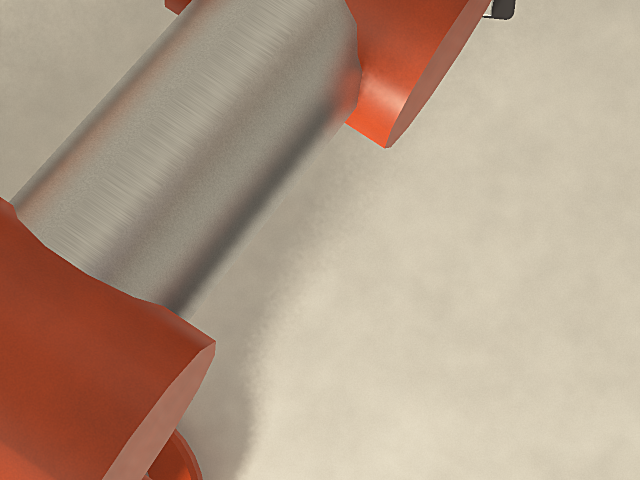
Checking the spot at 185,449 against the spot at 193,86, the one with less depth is the spot at 193,86.
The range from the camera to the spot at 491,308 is 1.036 m.
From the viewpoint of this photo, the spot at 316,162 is 1.052 m away.
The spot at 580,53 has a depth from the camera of 1.054 m.
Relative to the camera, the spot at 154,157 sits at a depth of 0.560 m.
